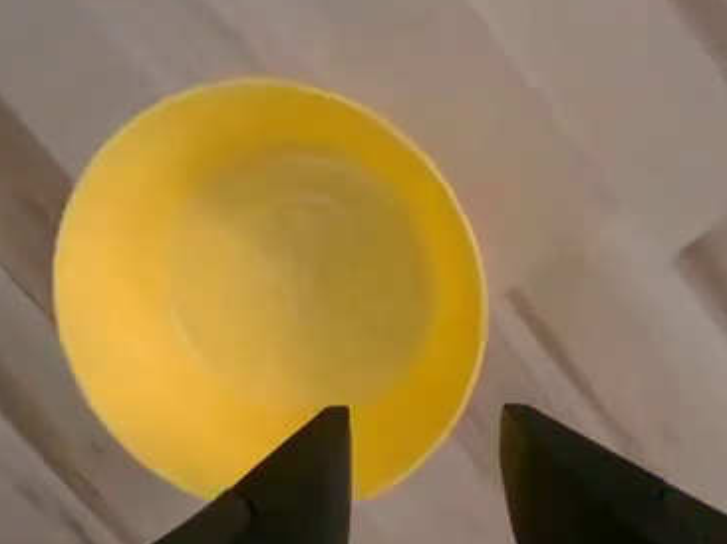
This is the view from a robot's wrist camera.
[request] From the wrist camera, does the yellow bowl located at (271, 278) show up left or right of the gripper?
[reply] Left
[request] From the tips of the fingers, how far forward along the approach axis is the yellow bowl in mm?
[reply] 114 millimeters
